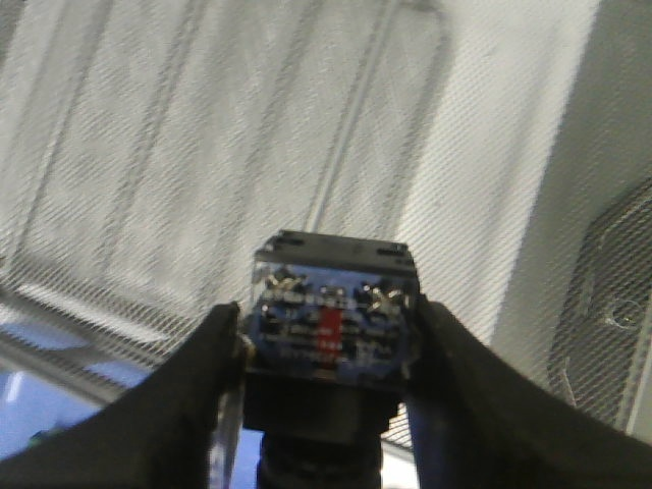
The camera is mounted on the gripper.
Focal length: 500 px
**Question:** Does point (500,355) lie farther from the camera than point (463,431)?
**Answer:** yes

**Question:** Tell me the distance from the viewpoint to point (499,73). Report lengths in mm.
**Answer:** 364 millimeters

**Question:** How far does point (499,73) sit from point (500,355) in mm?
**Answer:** 200 millimeters

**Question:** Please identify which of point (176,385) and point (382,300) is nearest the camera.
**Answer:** point (176,385)

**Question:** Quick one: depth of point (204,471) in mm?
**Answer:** 85 millimeters

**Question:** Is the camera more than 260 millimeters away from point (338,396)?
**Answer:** no

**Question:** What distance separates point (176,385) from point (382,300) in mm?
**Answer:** 44 millimeters

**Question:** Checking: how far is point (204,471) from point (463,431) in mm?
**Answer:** 43 millimeters

